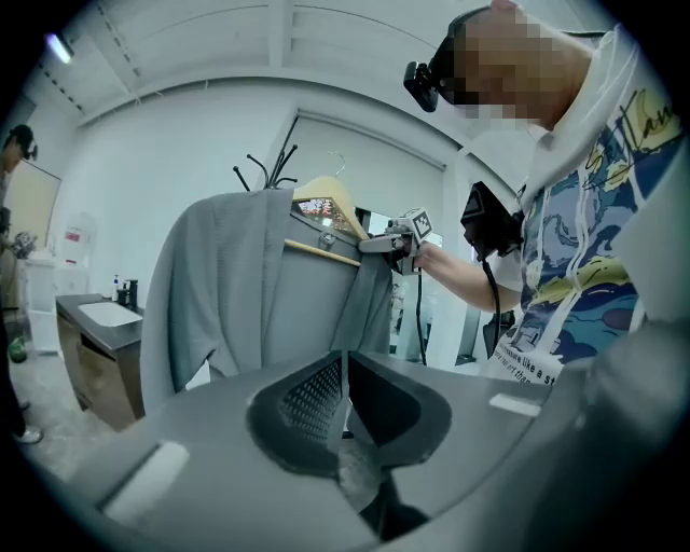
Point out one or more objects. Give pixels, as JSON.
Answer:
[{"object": "garment", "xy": [249, 290]}]

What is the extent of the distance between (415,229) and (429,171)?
5.025ft

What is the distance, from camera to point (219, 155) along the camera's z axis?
0.792 meters

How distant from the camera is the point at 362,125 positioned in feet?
3.749

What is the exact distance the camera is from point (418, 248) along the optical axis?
0.359 meters

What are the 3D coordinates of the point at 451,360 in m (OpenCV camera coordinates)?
(0.926, 0.757, 1.179)

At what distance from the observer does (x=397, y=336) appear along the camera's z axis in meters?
1.500

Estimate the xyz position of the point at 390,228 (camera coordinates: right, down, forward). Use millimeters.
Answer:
(116, -118, 398)

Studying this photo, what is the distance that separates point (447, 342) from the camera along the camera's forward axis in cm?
117.2

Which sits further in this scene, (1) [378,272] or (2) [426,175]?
(2) [426,175]

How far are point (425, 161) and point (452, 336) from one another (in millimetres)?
1683

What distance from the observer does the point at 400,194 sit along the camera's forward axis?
1269 mm

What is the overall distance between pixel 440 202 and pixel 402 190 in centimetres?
44.4

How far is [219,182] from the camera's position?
798 millimetres

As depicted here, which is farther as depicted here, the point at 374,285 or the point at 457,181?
the point at 457,181

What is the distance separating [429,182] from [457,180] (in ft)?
0.928

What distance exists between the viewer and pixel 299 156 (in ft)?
3.549

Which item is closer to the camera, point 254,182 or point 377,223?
point 254,182
